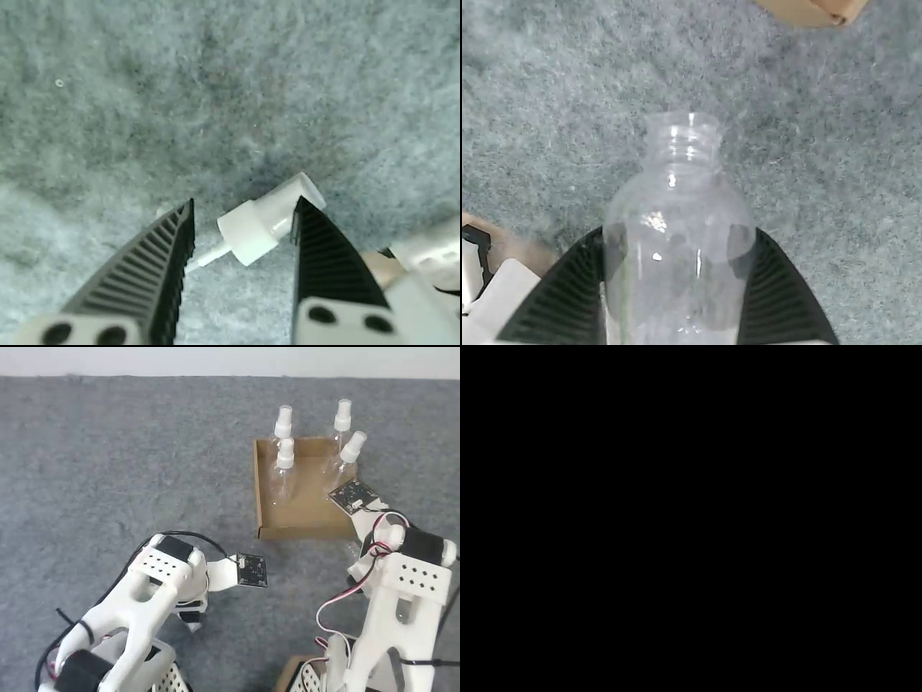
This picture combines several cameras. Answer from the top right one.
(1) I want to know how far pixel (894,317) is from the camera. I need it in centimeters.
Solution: 25.1 cm
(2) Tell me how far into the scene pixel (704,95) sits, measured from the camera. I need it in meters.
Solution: 0.192 m
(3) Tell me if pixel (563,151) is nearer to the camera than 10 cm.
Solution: no
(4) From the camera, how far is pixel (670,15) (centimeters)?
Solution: 17.8 cm
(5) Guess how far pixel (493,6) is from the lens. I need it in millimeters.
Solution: 171 mm
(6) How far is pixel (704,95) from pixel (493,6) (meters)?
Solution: 0.106 m
